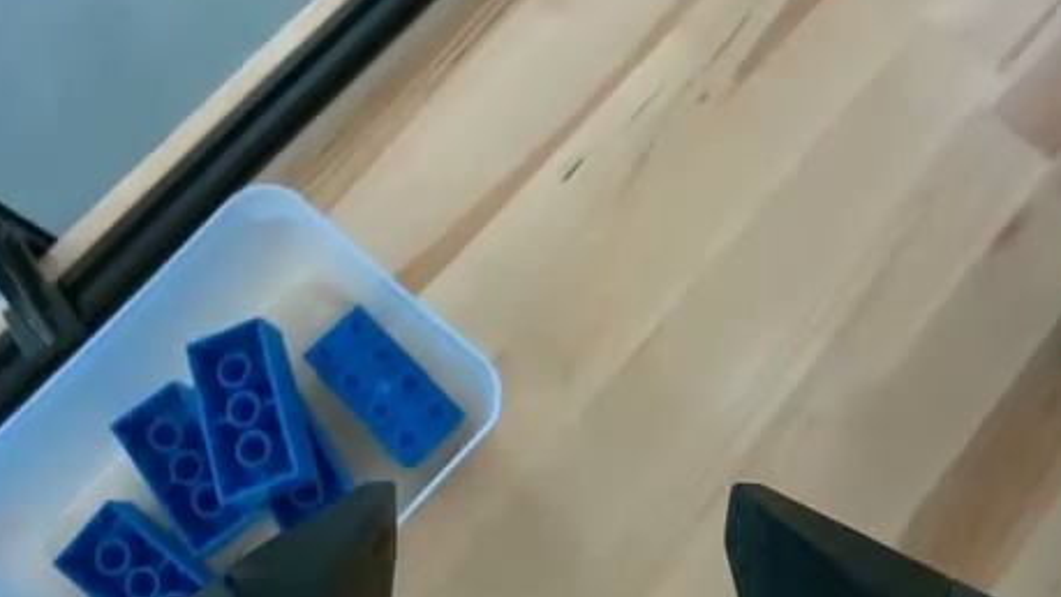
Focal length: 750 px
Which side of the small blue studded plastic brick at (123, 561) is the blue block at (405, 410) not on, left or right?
left

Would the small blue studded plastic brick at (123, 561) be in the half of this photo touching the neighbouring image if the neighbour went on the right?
no

